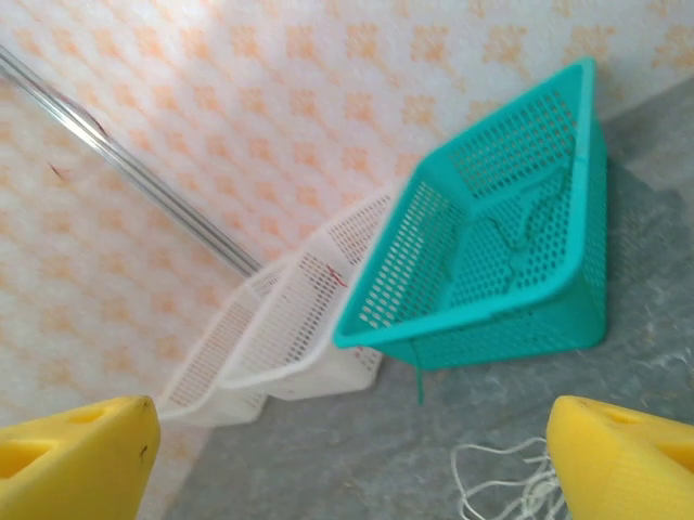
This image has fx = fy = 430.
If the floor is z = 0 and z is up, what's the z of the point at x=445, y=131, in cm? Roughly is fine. 11 cm
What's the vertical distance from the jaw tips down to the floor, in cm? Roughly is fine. 24 cm
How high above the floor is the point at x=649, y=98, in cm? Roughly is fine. 0 cm
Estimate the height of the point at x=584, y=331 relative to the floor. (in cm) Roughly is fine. 3 cm
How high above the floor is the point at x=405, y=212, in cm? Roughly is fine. 9 cm
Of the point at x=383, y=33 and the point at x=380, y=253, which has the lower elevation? The point at x=380, y=253
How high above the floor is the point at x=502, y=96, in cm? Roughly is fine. 10 cm
